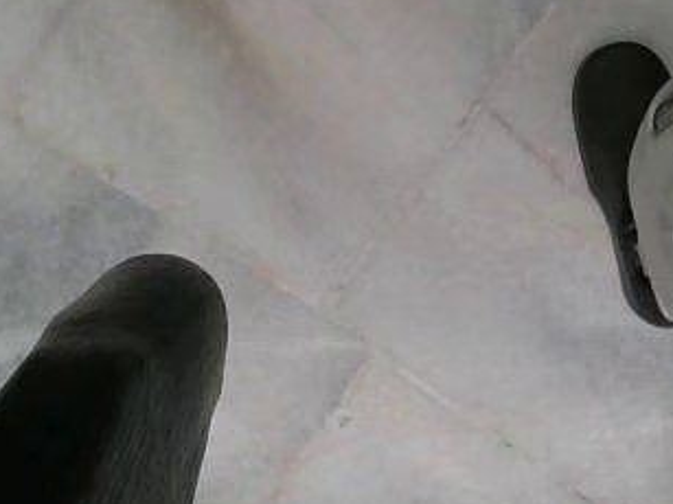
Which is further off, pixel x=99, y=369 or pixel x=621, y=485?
Pixel x=621, y=485
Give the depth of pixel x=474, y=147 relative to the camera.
Around 22.7 in
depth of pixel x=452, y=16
Around 22.1 in
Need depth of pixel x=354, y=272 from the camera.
Around 24.2 in
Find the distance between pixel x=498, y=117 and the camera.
Around 22.4 in
